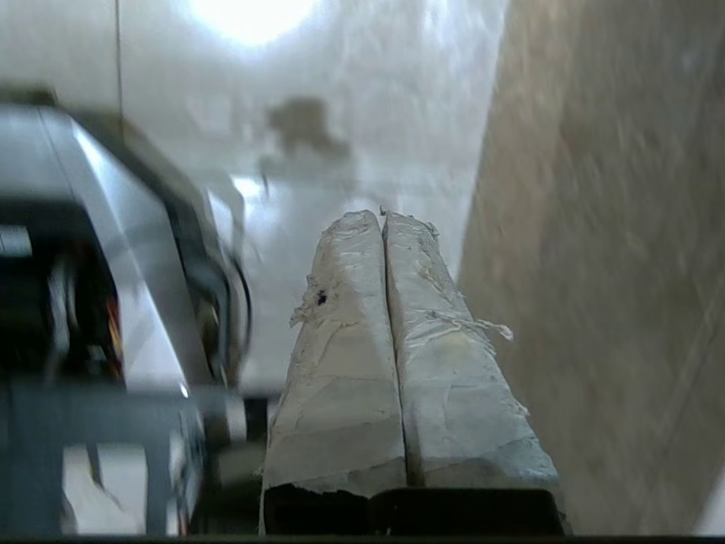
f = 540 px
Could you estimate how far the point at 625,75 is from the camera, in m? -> approx. 0.585 metres
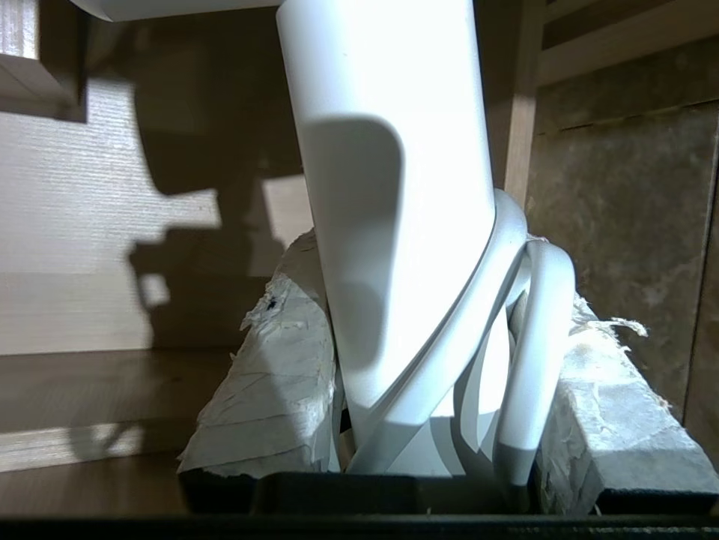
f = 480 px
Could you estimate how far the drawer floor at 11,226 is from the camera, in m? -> approx. 0.322 metres
